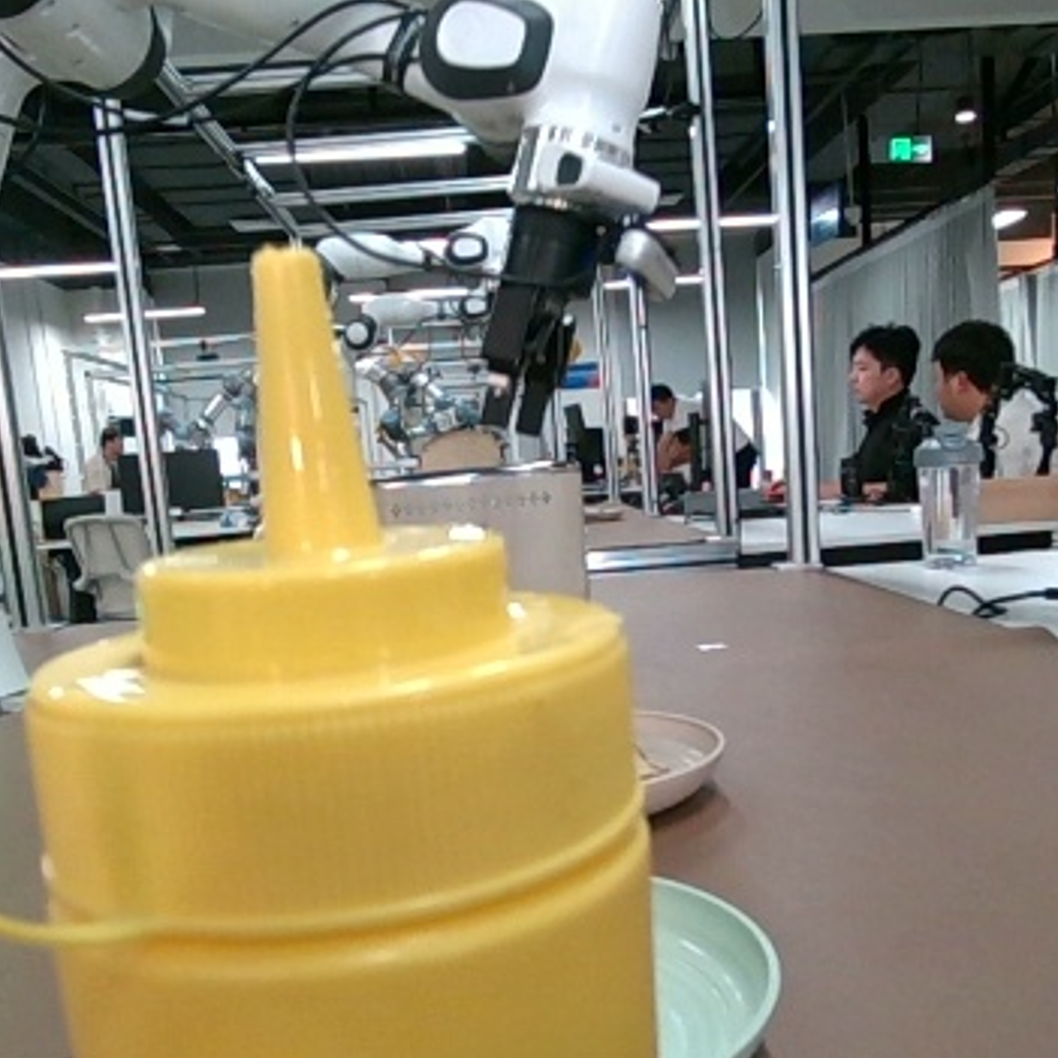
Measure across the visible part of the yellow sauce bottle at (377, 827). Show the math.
Real span ≈ 5.5 cm
Endpoints: (45, 865), (641, 797)
Span in pixels = √((641 − 45)² + (865 − 797)²) = 600 px
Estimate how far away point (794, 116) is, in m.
1.703
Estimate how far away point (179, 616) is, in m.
0.101
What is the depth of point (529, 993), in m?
0.102
